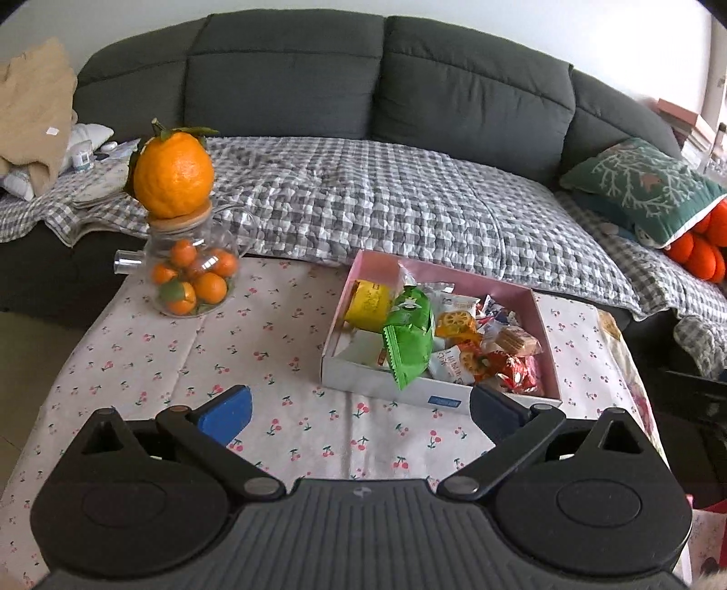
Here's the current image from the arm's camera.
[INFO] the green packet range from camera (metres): 0.277
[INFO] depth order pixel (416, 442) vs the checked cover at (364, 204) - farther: checked cover at (364, 204)
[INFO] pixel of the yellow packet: (368, 304)
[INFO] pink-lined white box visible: Y
